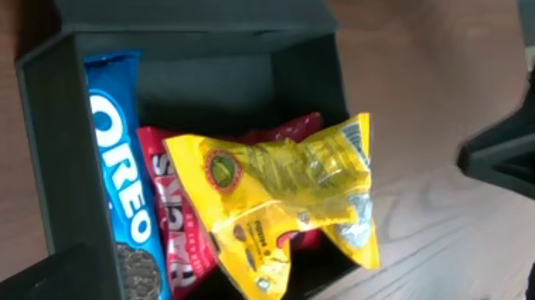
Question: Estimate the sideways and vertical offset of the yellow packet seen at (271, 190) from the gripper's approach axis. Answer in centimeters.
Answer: The alignment correction needed for the yellow packet seen at (271, 190) in the gripper's own frame is 2.5cm to the left and 9.4cm down.

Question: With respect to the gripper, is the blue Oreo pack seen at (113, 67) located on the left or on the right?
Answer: The blue Oreo pack seen at (113, 67)? left.

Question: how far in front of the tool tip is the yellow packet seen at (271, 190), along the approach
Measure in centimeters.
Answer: It's 15.4cm.

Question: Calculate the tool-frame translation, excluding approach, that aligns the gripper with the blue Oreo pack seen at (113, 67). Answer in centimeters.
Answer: It's 11.6cm to the left and 2.6cm down in the gripper's frame.

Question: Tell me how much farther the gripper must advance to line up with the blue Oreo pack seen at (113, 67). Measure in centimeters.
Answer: Approx. 18.0cm.

